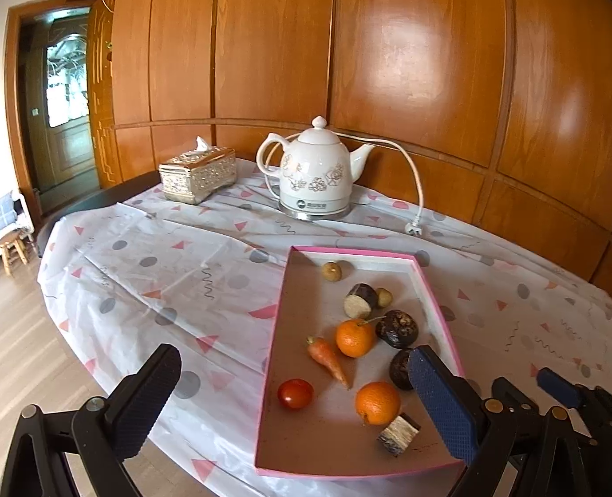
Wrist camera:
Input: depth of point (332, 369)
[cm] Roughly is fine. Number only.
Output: 24
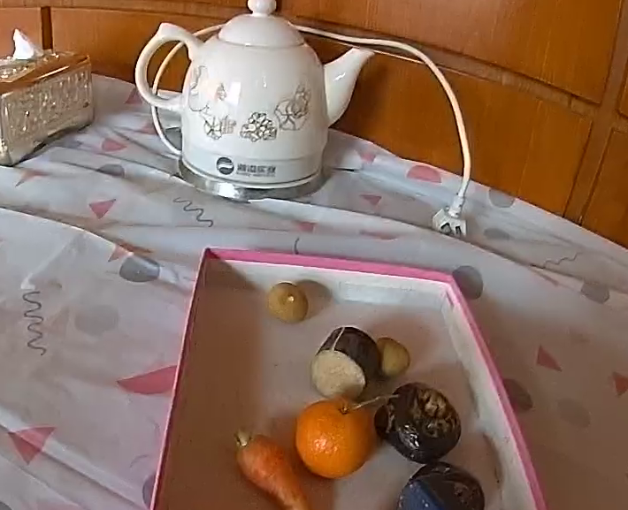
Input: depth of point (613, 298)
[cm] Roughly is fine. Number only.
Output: 45
